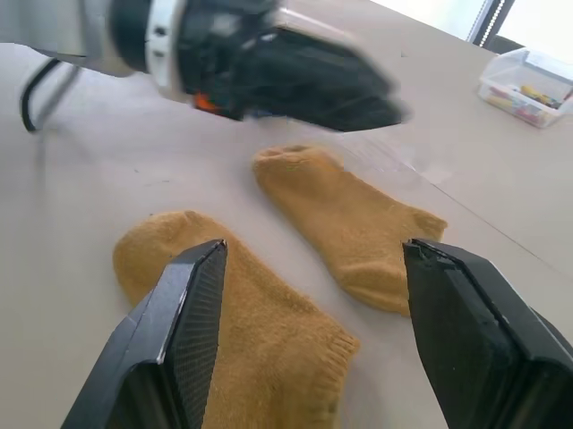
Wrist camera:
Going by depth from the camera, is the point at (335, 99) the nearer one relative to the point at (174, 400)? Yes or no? no
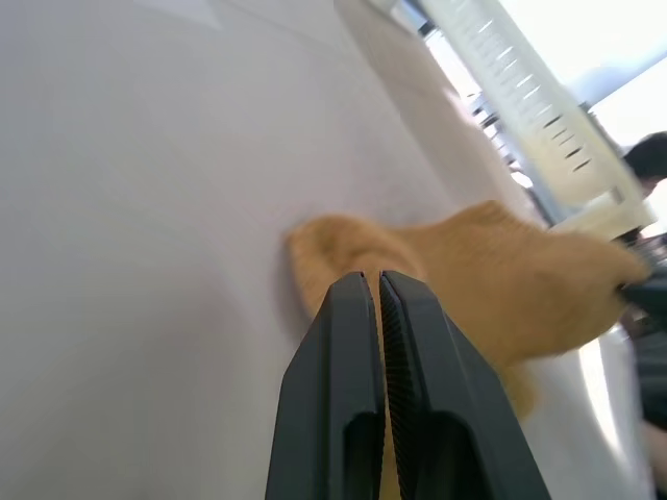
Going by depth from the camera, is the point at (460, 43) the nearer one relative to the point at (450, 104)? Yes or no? yes
